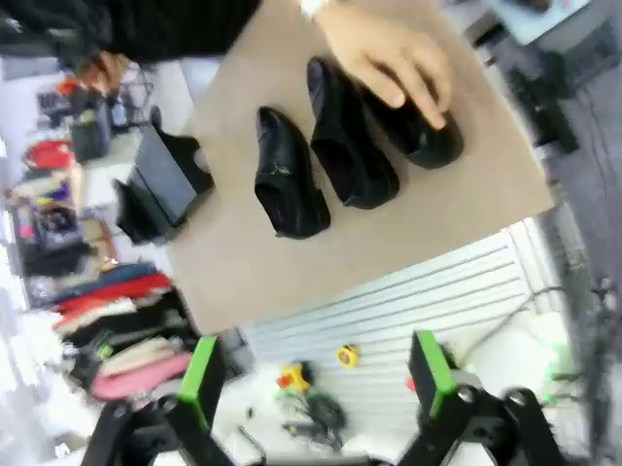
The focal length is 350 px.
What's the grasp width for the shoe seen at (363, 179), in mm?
89 millimetres
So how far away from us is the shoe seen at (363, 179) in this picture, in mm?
Roughly 469 millimetres.
